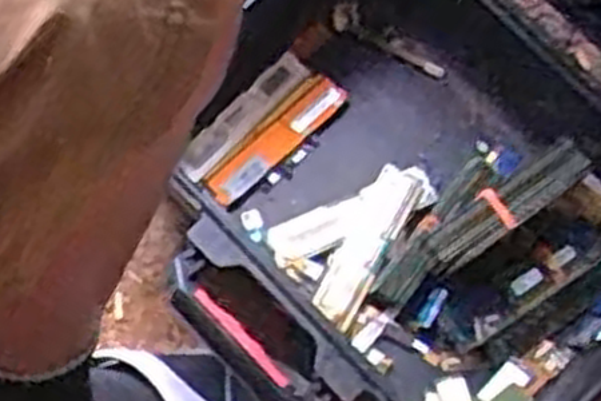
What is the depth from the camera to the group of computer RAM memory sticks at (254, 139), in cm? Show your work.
Opposite edges: (201, 184), (321, 73)
Physical size parallel to the image plane ≈ 12.5 cm
Size in the image = √((321 − 201)² + (184 − 73)²) = 163 px
Focal length ≈ 1050 px
Depth = focal length × physical size / size in the image = 1050 × 12.5 / 163 = 80.5 cm
